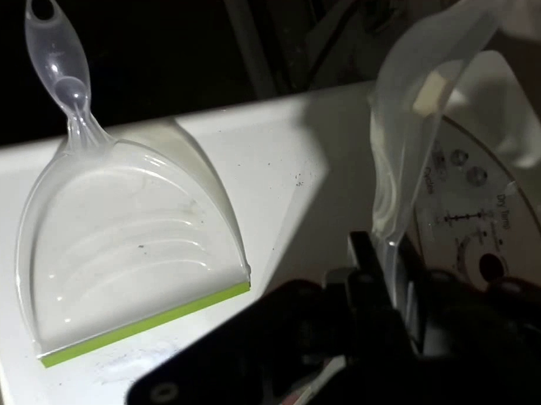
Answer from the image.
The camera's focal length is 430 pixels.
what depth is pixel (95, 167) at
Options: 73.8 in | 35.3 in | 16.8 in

16.8 in

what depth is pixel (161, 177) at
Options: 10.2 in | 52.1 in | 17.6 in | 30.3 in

17.6 in

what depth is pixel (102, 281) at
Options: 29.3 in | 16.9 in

16.9 in

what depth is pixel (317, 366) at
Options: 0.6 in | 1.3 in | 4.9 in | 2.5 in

4.9 in

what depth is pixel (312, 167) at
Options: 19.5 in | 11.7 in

19.5 in

